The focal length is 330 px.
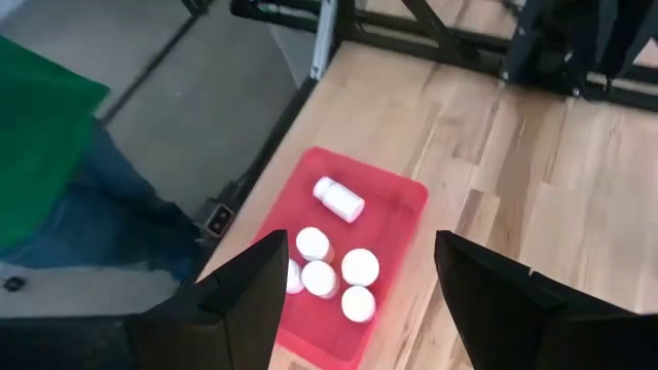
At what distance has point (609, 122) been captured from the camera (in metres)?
0.51

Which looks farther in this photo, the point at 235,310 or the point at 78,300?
the point at 78,300

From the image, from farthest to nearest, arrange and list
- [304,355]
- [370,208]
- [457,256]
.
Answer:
[370,208] > [304,355] > [457,256]

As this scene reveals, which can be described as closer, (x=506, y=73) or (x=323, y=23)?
(x=506, y=73)

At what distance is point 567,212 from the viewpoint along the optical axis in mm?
462

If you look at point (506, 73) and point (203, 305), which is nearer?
point (203, 305)

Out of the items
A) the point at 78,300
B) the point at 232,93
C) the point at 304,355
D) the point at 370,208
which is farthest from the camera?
the point at 232,93

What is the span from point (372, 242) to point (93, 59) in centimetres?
243.3

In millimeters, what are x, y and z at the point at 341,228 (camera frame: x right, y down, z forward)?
(10, 65, 500)

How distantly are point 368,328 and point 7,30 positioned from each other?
10.925 feet

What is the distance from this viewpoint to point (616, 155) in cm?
48.6

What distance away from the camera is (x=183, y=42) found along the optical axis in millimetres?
2037

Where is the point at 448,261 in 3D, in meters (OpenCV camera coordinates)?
(0.033, 0.022, 0.097)

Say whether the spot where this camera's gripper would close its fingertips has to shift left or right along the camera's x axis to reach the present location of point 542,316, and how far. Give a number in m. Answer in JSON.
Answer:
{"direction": "right", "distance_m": 0.026}

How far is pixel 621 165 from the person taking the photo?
479 millimetres

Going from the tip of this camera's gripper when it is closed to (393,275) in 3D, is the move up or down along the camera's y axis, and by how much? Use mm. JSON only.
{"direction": "down", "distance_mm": 107}

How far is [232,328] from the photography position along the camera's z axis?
0.204 feet

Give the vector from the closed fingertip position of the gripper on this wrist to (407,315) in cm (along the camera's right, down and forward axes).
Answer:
(8.4, 15.2, 32.7)

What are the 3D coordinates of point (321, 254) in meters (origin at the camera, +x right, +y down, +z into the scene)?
(-0.018, 0.089, 0.427)

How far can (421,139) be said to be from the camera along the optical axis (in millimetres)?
547

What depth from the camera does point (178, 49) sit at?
6.614ft

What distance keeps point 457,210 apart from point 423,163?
0.295ft

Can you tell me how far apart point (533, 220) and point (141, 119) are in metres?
1.94

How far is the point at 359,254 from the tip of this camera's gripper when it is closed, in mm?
309

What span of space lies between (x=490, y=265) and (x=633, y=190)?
21.30 inches

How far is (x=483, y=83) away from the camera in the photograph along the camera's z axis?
0.58 m

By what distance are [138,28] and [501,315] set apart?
8.844ft
